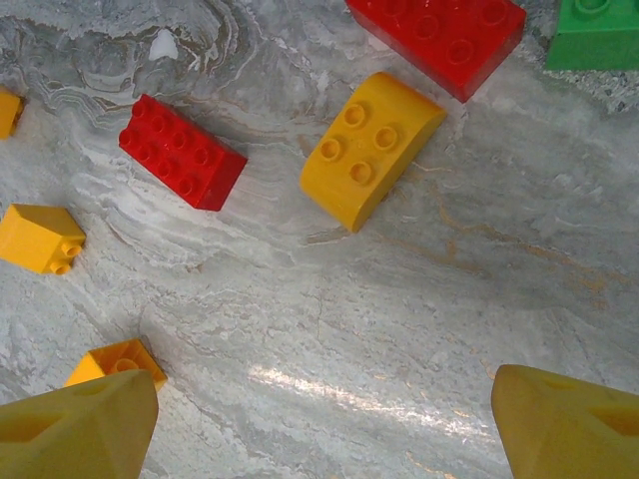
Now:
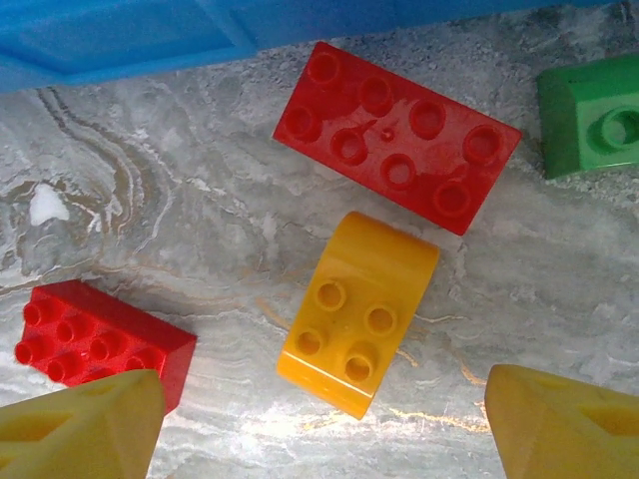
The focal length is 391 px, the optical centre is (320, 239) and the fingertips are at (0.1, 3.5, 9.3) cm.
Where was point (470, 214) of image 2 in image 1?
[472, 67]
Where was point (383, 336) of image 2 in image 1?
[385, 150]
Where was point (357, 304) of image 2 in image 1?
[371, 125]
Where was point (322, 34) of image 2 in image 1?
out of view
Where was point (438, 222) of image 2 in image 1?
[446, 70]
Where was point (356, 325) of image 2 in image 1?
[367, 141]
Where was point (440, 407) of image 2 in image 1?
[416, 239]
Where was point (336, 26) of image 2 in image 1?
out of view
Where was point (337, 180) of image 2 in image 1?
[384, 51]
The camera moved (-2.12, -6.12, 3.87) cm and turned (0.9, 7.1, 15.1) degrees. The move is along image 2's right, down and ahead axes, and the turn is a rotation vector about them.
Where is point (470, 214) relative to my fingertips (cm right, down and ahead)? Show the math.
In image 1: (472, 67)
Lens distortion: small
With the camera's turn undone = (472, 67) rotated by (-0.9, -7.1, -15.1) degrees = (372, 53)
Parallax in y = 53 - 214 = -161 px
Pixels from centre = 53 - 239 = -186 px
Depth = (focal length × move down - pixels from centre × move ahead) / parallax = (391 × (-6.12) - (-186) × 3.87) / (-161) = (-2392.92 - (-719.82)) / (-161) = -1673.1 / (-161) = 10.4 cm
Right of the camera = (x - centre x) × depth / focal length = (470 - 320) × 10.4 / 391 = 4.0 cm
Down from the camera = (y - centre y) × depth / focal length = (214 - 239) × 10.4 / 391 = -0.7 cm
Offset = (right, down, depth) - fingertips = (4.0, -0.7, 10.4) - (0.1, 3.5, 9.3) = (3.9, -4.2, 1.1) cm
Between the fingers? no
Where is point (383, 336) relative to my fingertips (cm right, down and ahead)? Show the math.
In image 1: (385, 150)
Lens distortion: small
With the camera's turn undone = (385, 150) rotated by (-0.9, -7.1, -15.1) degrees = (312, 150)
Parallax in y = 150 - 336 = -186 px
Pixels from centre = 150 - 239 = -89 px
Depth = (focal length × move down - pixels from centre × move ahead) / parallax = (391 × (-6.12) - (-89) × 3.87) / (-186) = (-2392.92 - (-344.43)) / (-186) = -2048.49 / (-186) = 11.0 cm
Right of the camera = (x - centre x) × depth / focal length = (383 - 320) × 11.0 / 391 = 1.8 cm
Down from the camera = (y - centre y) × depth / focal length = (336 - 239) × 11.0 / 391 = 2.7 cm
Offset = (right, down, depth) - fingertips = (1.8, 2.7, 11.0) - (0.1, 3.5, 9.3) = (1.7, -0.8, 1.7) cm
Between the fingers? no
